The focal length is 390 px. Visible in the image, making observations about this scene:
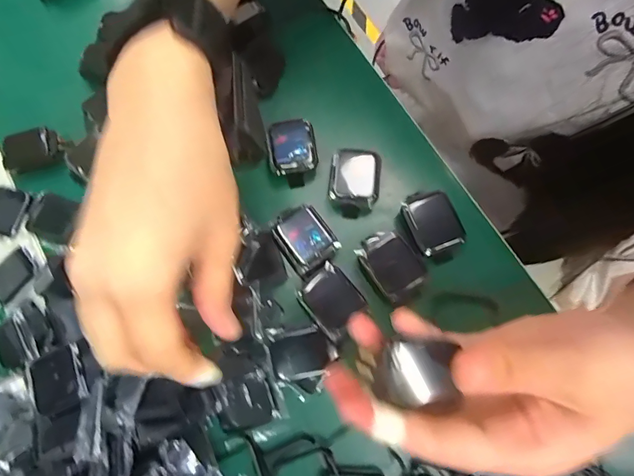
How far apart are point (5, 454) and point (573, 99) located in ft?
1.299

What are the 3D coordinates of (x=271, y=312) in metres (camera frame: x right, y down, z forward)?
(-0.032, 0.053, 0.274)

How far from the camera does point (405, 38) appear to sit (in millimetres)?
334

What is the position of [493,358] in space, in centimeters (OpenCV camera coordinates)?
(7.3, 5.0, 16.5)

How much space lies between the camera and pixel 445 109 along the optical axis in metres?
0.350

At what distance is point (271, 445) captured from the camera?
10.11 inches

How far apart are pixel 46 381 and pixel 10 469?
50 millimetres

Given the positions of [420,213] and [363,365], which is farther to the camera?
[420,213]

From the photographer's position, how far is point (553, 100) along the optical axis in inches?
9.35

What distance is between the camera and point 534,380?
0.525 ft

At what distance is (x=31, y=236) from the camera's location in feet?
0.952

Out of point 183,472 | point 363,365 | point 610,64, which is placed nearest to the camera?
point 363,365

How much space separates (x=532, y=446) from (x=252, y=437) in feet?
0.552

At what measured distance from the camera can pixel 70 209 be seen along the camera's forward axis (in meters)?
0.293

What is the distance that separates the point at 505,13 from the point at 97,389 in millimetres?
335

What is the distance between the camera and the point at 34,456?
23.5 centimetres

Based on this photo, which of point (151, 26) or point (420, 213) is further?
point (420, 213)

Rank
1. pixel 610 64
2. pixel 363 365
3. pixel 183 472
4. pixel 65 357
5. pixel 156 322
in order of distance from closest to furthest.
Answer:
pixel 156 322
pixel 363 365
pixel 610 64
pixel 183 472
pixel 65 357

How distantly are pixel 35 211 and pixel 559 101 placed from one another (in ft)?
1.211

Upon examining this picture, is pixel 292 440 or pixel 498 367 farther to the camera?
pixel 292 440

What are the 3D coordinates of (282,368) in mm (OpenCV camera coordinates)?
(-23, 87, 261)

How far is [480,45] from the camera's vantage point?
0.250 m

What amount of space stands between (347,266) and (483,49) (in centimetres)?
16.7
